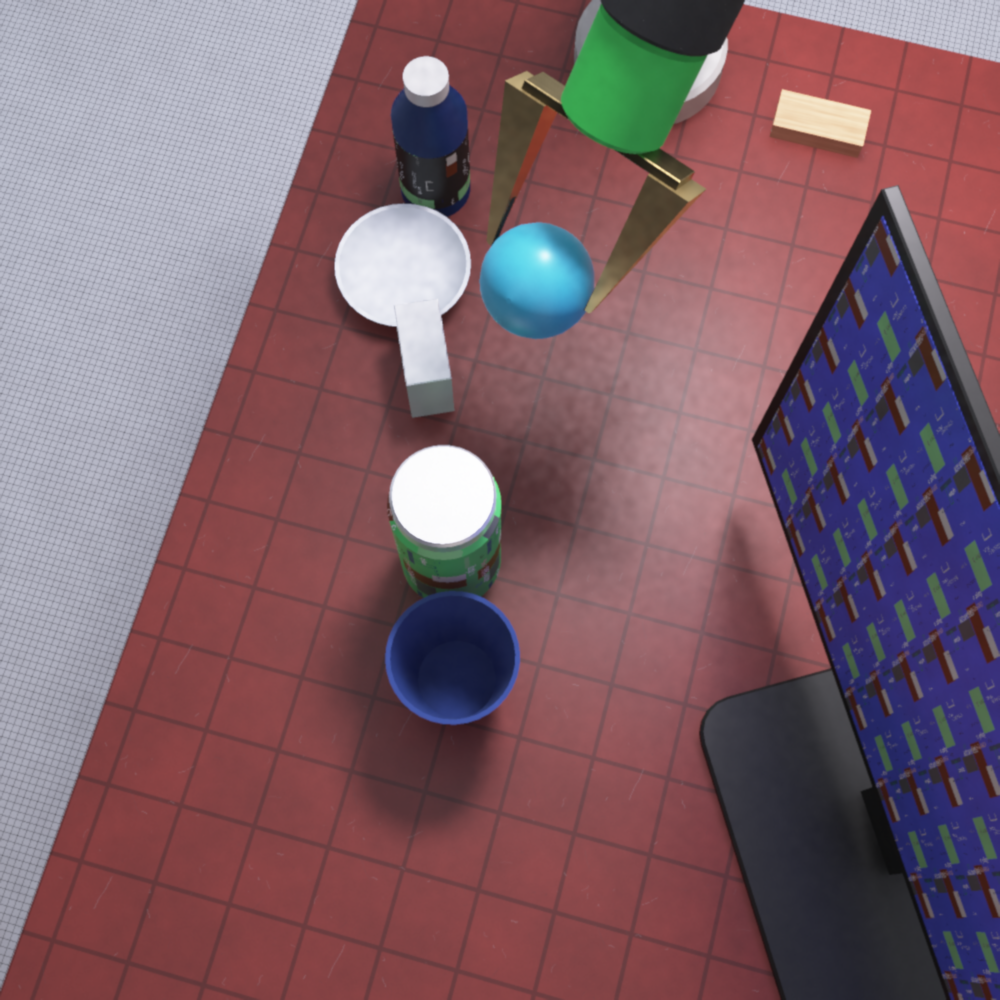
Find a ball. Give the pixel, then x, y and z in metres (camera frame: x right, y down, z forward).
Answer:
(537, 280), at (0.021, -0.122, 0.755)

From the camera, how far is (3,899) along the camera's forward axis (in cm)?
165.6

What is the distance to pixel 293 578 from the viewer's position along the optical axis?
946mm

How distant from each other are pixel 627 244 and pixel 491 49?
1.332 feet

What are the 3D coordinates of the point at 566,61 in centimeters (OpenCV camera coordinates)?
(5.2, -34.5, 106.9)

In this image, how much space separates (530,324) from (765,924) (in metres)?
0.412

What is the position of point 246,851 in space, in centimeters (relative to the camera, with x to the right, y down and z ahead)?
(-16.6, 23.1, 89.1)

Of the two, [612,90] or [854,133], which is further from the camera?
[854,133]

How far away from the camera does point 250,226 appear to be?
1.927 metres

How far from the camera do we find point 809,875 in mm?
876

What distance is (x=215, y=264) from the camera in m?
1.910

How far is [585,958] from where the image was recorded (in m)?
0.871

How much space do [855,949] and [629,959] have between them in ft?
0.470

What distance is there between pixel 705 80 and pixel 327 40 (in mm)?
1137

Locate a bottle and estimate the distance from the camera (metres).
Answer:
(431, 138), 0.928 metres

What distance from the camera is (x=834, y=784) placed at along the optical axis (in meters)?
0.894

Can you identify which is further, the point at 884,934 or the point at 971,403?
the point at 884,934

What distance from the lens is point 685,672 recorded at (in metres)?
0.926

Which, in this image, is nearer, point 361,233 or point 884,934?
point 884,934
